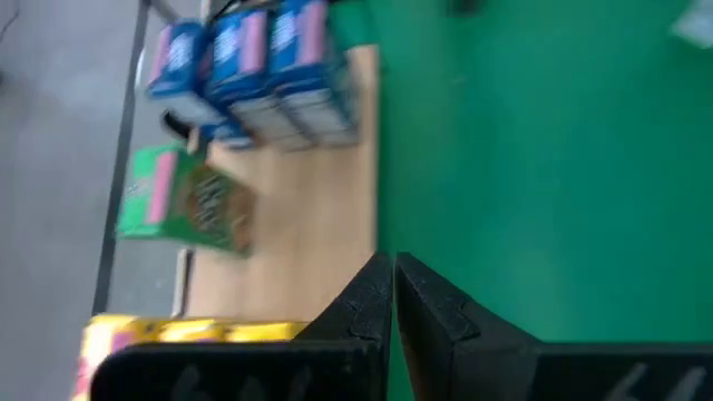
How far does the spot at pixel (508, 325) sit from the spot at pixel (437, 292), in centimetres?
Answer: about 1.7 centimetres
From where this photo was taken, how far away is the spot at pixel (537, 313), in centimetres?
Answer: about 33.0 centimetres
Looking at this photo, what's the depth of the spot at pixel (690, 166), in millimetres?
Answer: about 330 millimetres
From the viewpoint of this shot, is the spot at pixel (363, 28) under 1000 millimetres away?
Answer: yes
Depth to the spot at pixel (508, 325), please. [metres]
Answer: about 0.062 metres
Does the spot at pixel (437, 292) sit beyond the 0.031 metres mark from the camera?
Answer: yes
